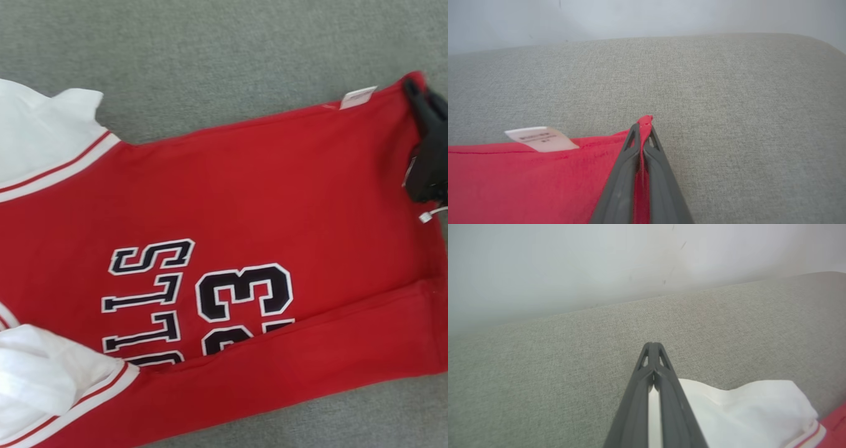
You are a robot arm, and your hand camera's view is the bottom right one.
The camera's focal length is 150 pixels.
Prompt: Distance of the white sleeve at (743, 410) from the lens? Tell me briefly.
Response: It's 13.0 centimeters away.

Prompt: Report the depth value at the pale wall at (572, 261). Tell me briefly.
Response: The camera is 26.3 centimeters from the pale wall at (572, 261).

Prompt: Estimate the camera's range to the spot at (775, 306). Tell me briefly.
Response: Looks like 26.2 centimeters.

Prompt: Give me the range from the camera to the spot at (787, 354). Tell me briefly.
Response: It's about 18.6 centimeters away.

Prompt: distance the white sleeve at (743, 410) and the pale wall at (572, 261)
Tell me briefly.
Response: Best guess: 31.9 centimeters.

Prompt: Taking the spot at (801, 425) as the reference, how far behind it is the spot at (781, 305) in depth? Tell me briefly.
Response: The spot at (781, 305) is 14.1 centimeters farther back.

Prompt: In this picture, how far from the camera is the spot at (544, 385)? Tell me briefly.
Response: It's roughly 13.5 centimeters from the lens.

